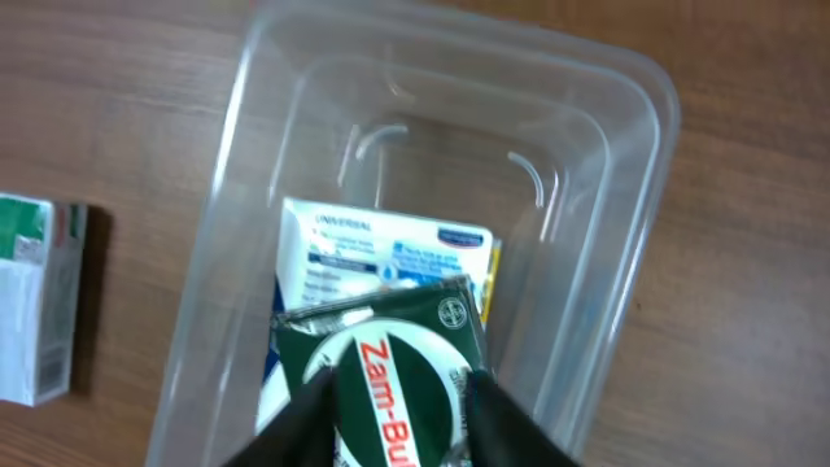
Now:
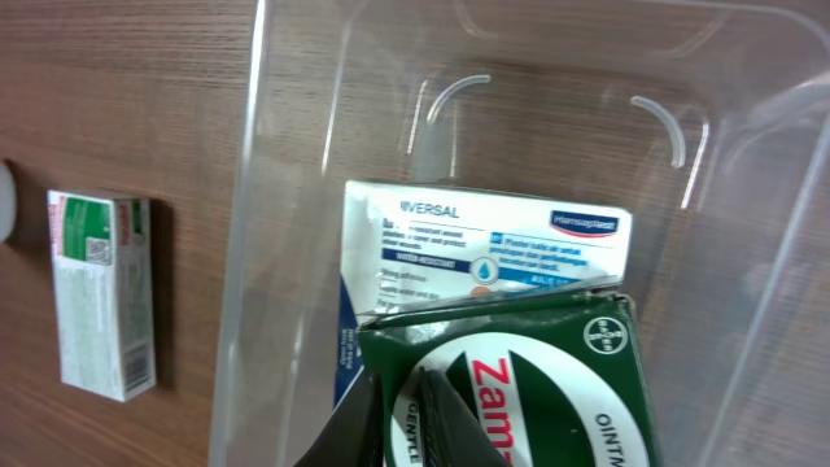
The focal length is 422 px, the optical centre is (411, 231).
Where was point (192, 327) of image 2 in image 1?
[118, 331]
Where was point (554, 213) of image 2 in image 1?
[440, 230]
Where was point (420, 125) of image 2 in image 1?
[350, 160]
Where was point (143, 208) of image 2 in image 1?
[80, 213]
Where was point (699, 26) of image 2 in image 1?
[553, 110]
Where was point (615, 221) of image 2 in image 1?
[481, 238]
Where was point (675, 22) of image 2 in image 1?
[537, 105]
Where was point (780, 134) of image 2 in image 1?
[602, 188]
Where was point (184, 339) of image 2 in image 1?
[107, 343]
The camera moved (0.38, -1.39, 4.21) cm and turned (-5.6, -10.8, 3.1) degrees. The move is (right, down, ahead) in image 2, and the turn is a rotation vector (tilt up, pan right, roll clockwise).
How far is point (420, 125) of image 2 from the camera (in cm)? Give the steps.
Match in image 1: (350, 160)
Lens distortion: small
Corrected for the turn = (350, 160) rotated by (5.6, 10.8, -3.1) degrees = (425, 119)
Parallax in y = 119 - 125 = -6 px, too small to triangulate
Estimated depth ≈ 18.8 cm
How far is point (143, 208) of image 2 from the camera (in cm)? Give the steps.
Match in image 1: (80, 213)
Lens distortion: small
Corrected for the turn = (80, 213) rotated by (5.6, 10.8, -3.1) degrees = (190, 190)
Parallax in x = 190 - 143 = 47 px
Pixels from centre = 190 - 411 = -221 px
Depth = (focal length × move right - pixels from centre × move ahead) / parallax = (422 × 0.38 - (-221) × 4.21) / 47 = (160.36 - (-930.41)) / 47 = 1090.77 / 47 = 23.2 cm
